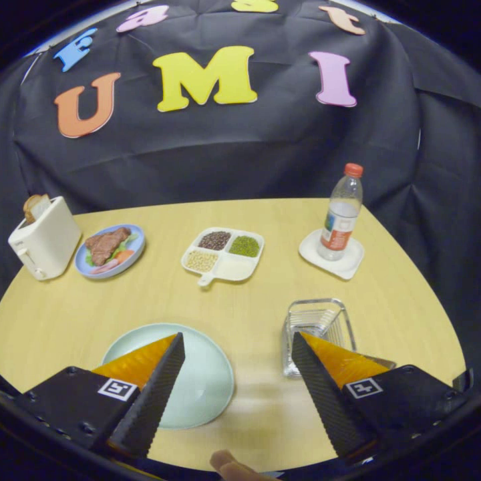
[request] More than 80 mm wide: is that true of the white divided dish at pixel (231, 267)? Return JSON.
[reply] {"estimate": true}
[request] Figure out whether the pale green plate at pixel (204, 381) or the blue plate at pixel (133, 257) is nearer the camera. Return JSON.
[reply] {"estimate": "pale green plate"}
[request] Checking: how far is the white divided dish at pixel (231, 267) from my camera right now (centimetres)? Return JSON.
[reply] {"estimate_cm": 42.4}
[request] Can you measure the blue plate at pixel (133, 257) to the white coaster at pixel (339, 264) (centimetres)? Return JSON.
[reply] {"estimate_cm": 44.4}
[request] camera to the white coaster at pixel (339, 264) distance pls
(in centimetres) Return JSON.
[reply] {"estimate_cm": 42.6}
